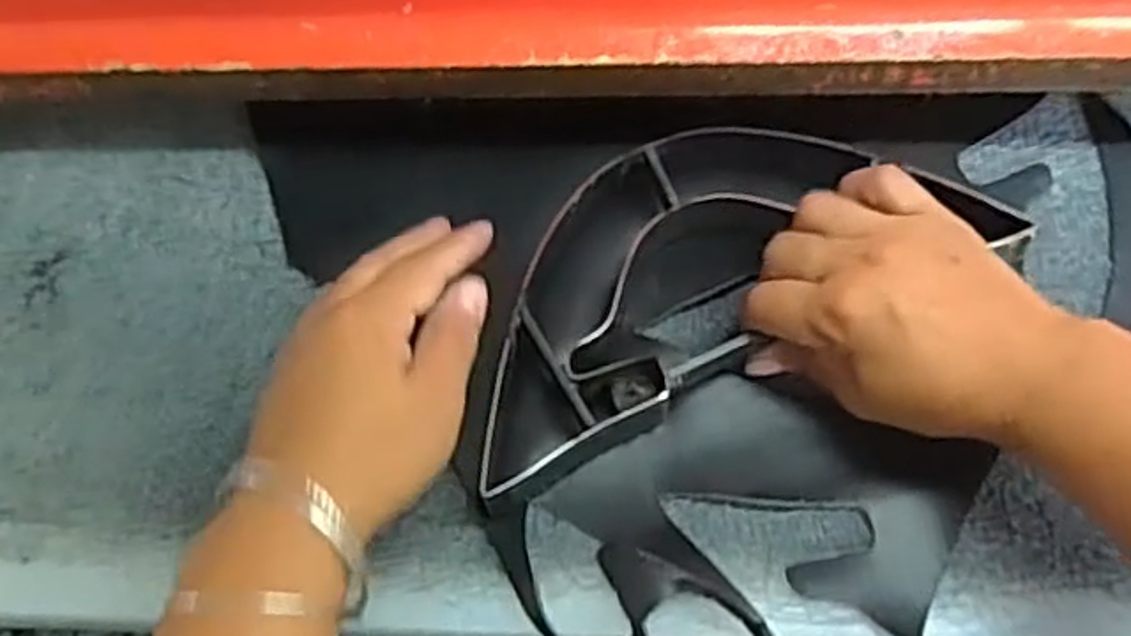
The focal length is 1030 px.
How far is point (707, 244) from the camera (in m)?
0.452
